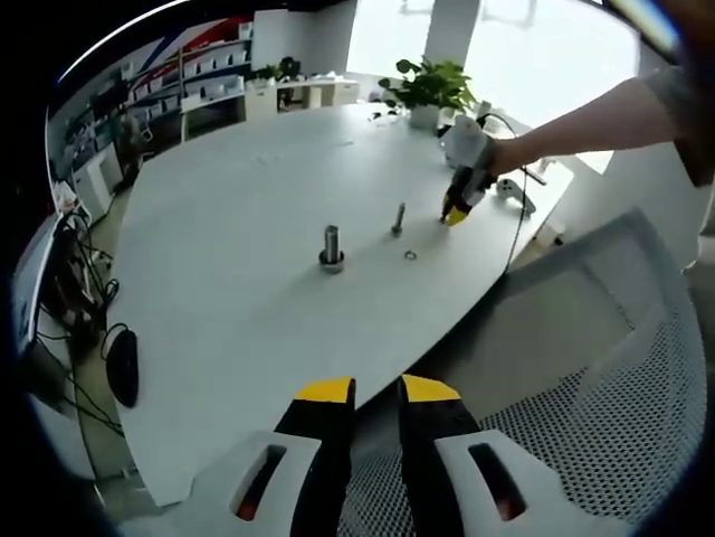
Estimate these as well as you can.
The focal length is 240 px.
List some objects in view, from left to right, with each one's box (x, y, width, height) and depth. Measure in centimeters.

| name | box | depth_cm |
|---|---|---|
| white cabinet | [244, 86, 33, 35] | 212.0 |
| white cabinet | [322, 82, 38, 24] | 235.2 |
| metal bolt | [324, 225, 16, 39] | 30.2 |
| green potted plant | [379, 58, 97, 72] | 74.3 |
| white game controller | [496, 178, 40, 37] | 54.6 |

